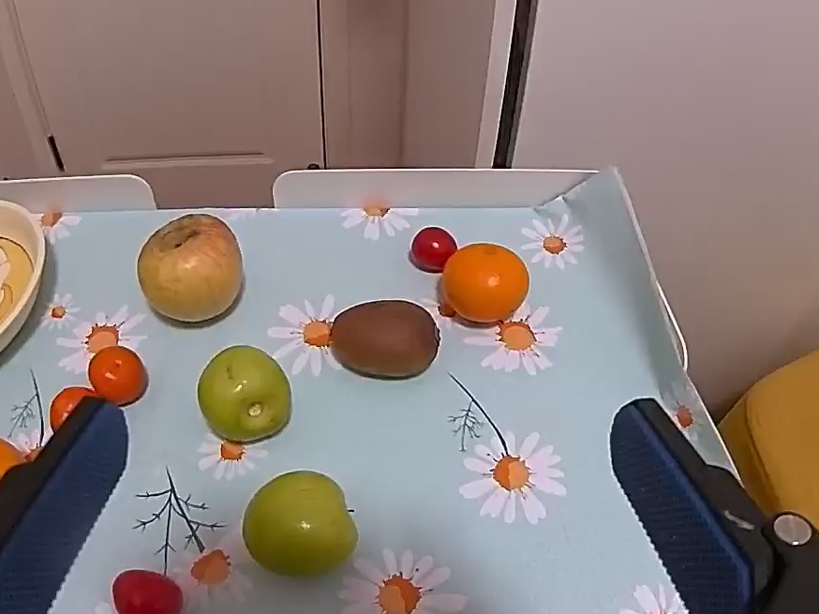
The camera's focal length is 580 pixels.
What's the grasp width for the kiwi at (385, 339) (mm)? 66 mm
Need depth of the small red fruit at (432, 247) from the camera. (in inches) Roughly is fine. 16 in
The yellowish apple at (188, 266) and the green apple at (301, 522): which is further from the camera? the yellowish apple
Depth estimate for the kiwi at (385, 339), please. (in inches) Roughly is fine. 13 in
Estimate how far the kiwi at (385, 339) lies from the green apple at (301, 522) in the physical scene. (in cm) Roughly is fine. 12 cm
